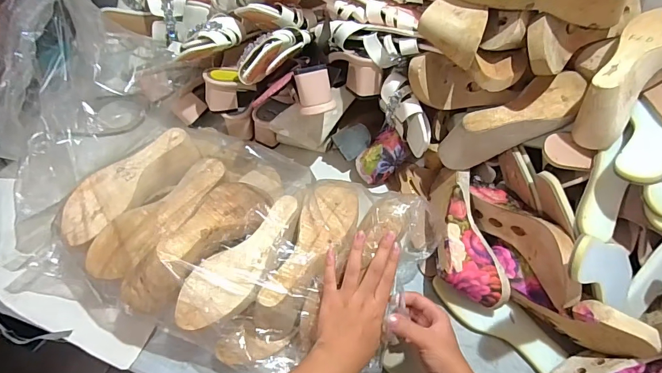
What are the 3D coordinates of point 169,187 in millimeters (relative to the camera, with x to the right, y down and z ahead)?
(-237, 0, 599)

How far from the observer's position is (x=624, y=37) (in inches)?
19.52

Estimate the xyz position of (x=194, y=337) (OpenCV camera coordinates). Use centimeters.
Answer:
(-18.1, 20.0, 54.4)

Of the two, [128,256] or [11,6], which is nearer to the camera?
[128,256]

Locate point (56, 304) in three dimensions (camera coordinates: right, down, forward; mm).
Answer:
(-380, 162, 576)

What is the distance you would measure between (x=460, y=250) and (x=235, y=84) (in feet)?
1.478

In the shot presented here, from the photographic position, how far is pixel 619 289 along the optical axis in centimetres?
50.9

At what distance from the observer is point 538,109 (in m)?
0.532

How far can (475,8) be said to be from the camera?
49.4 cm

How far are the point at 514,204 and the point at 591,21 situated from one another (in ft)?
0.868

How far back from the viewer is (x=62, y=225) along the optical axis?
0.530 m

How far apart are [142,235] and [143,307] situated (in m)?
0.093

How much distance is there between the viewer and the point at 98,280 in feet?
1.657

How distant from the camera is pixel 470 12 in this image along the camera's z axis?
19.11 inches

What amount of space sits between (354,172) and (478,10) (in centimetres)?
32.1

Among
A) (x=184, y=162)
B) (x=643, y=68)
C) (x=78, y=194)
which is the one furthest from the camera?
(x=184, y=162)

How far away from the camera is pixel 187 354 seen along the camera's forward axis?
537 mm

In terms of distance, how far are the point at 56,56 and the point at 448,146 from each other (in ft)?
1.998

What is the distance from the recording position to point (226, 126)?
2.408ft

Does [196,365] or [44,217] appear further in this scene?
[44,217]

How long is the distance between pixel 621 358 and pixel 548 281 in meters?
0.118

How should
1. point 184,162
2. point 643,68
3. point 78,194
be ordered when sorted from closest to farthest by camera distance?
point 643,68 → point 78,194 → point 184,162
